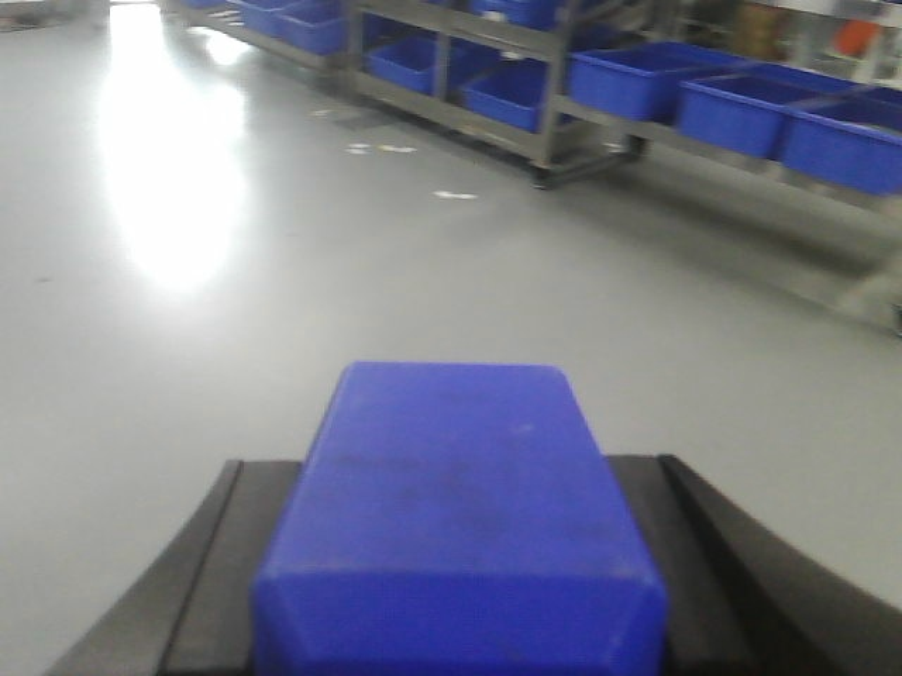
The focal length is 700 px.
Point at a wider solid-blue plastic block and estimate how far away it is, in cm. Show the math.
Location: (455, 538)
Edges: (281, 519), (632, 519)
Size in pixels = 632 - 281 = 351 px
Actual size ≈ 4.3 cm
Distance from the camera = focal length · actual size / size in pixels = 700 · 4.3 / 351 = 8.6 cm
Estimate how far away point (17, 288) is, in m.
1.82
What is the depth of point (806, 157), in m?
2.37
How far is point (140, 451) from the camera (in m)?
1.43
